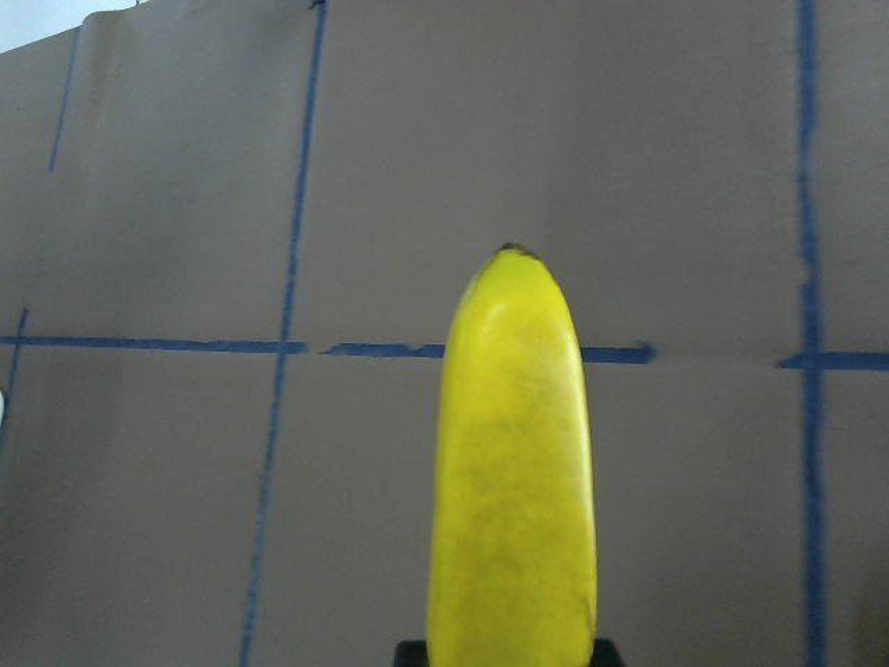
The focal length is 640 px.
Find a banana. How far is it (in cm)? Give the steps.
Position in the image: (514, 531)
Endpoints: (436, 455), (589, 455)
Size in pixels = 589 - 436 = 153 px
True size ~ 2.9 cm
Distance from the camera = focal length * true size / size in pixels = 640 * 2.9 / 153 = 12.1 cm
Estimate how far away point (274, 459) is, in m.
0.534
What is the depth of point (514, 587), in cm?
11.0
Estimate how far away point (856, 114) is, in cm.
38.0
